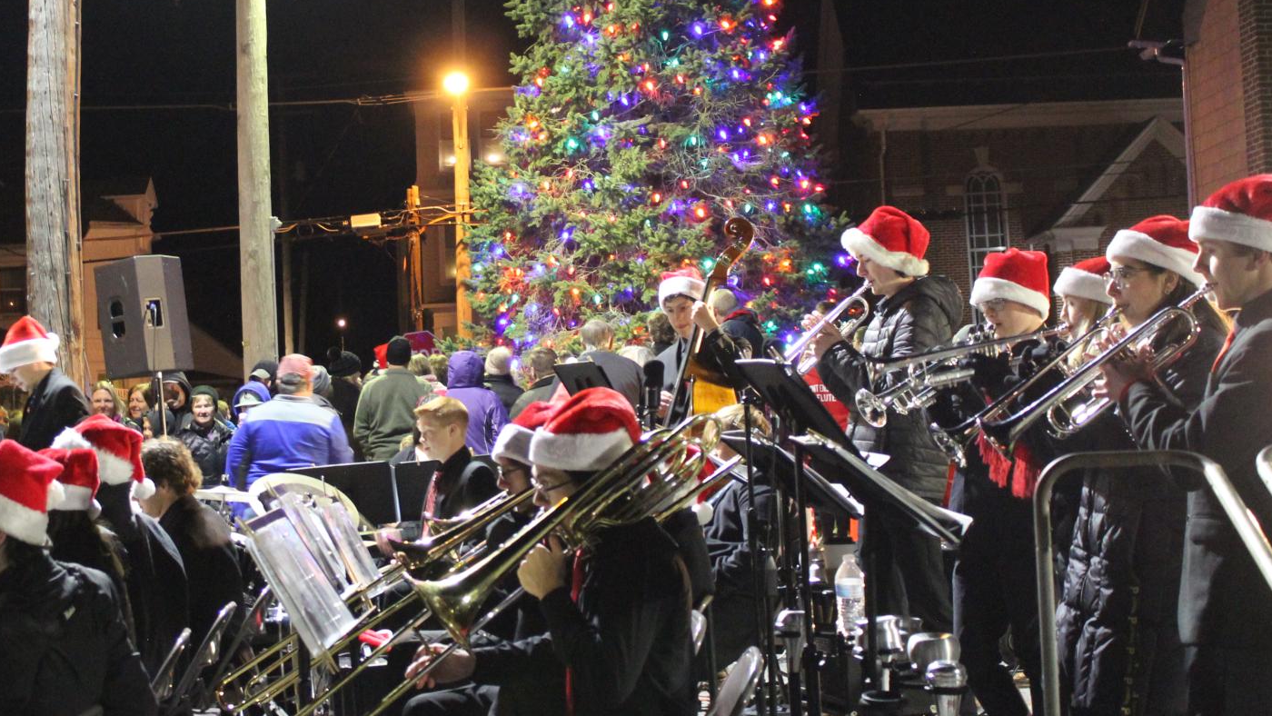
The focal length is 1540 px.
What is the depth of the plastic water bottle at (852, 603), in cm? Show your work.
Edges: (849, 553), (853, 642)
Real size across the line of sight ≈ 39.2 cm
Size in pixels = √((853 − 849)² + (642 − 553)²) = 89 px
Distance from the camera = focal length × real size ÷ size in pixels = 1540 × 39.2 ÷ 89 = 678.3 cm
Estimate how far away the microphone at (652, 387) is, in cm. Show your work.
Edges: (654, 358), (655, 424)
Real size across the line of sight ≈ 37.0 cm
Size in pixels = √((655 − 654)² + (424 − 358)²) = 66 px
Distance from the camera = focal length × real size ÷ size in pixels = 1540 × 37.0 ÷ 66 = 863.3 cm
